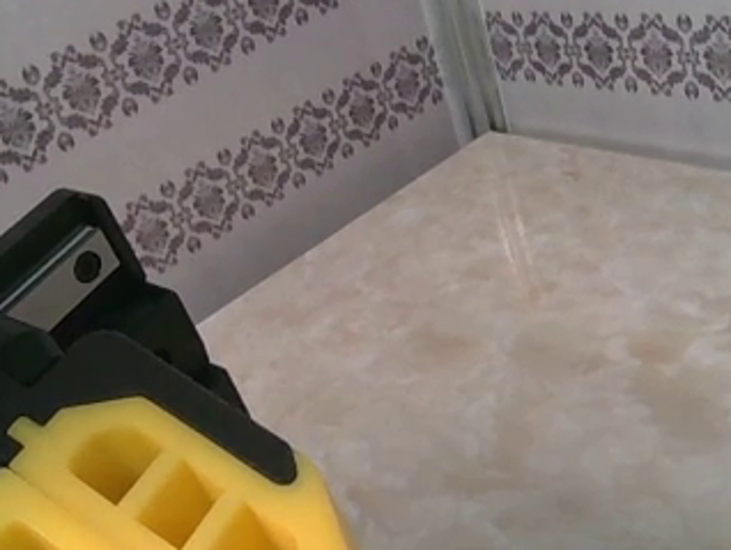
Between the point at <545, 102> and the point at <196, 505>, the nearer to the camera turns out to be the point at <196, 505>.
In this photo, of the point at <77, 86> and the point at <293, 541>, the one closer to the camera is the point at <293, 541>.
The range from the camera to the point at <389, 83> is 89 centimeters.
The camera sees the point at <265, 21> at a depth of 80 centimeters.
